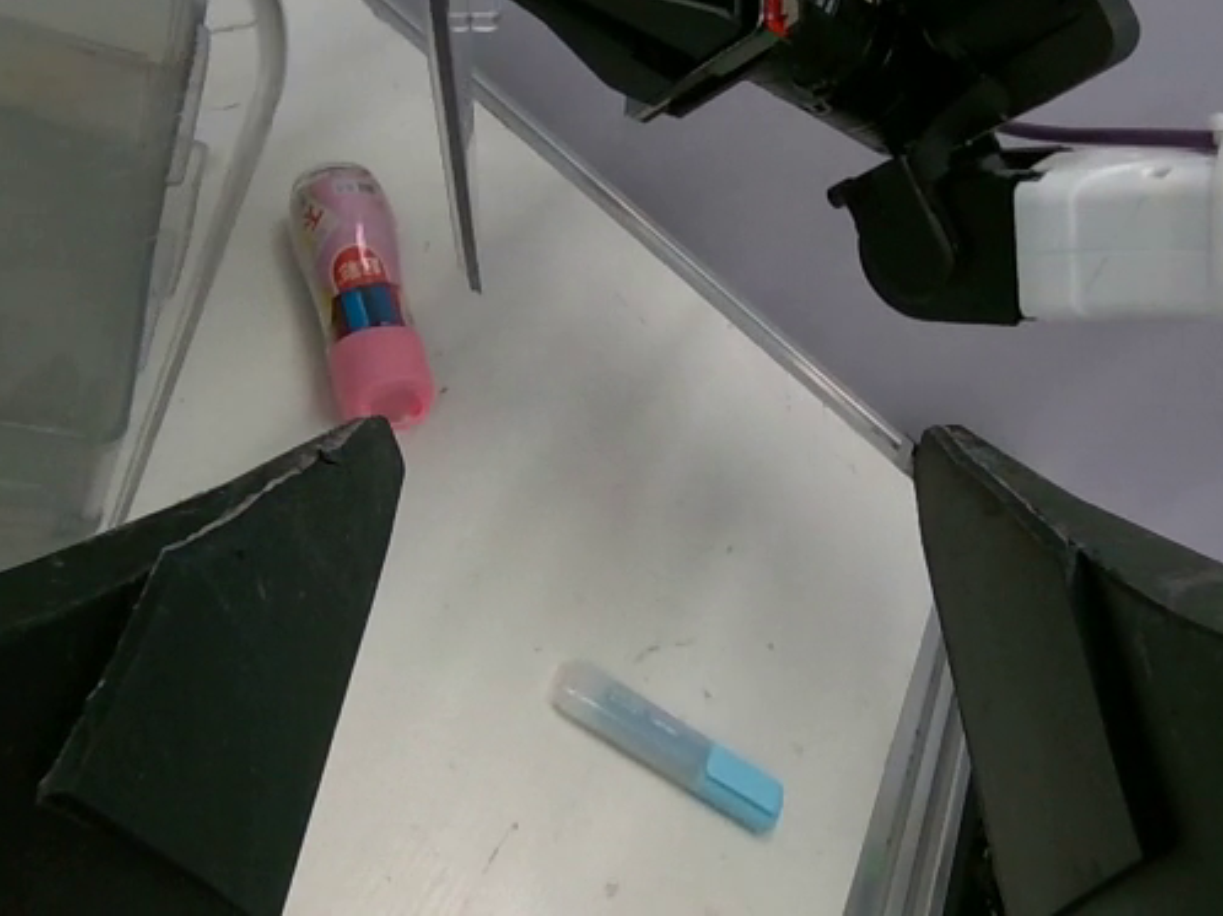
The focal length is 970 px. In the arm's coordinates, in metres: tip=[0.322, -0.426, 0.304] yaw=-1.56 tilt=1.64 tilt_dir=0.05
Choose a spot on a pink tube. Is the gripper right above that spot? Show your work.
Pink tube: at (357, 291)
Where the gripper would land: (233, 873)
Gap right in the image ≈ -0.028 m, after correcting for the viewing angle (in raw pixels, the point is right of the landing spot)
Gap up in the image ≈ 0.225 m
Image right, in the arm's axes = (cos(yaw), sin(yaw)) = (cos(-1.56), sin(-1.56)) = (0.011, -1.000)
Image up, in the arm's axes = (-sin(yaw), cos(yaw)) = (1.000, 0.011)
Move = gap right × image right + gap up × image up = -0.028 × (0.011, -1.000) + 0.225 × (1.000, 0.011) = (0.225, 0.030) m
New position = tip + move = (0.322, -0.426) + (0.225, 0.030) = (0.547, -0.396) m
Length of the move = √(0.225² + 0.030²) = 0.227 m
Lined up (within 0.02 m)? 0.227 ≥ 0.02, so no
